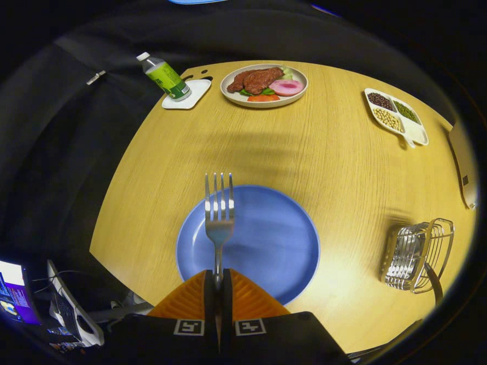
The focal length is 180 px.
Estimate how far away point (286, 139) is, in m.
0.29
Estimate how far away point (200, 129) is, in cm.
38.1
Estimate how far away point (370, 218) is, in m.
0.20
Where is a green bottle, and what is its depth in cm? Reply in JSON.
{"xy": [183, 91], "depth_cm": 40.9}
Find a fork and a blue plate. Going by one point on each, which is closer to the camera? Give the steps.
Fork: at (219, 224), depth ~ 16.4 cm
Blue plate: at (272, 246), depth ~ 25.1 cm
Comparison: 16.4 < 25.1
Closer to the camera: fork
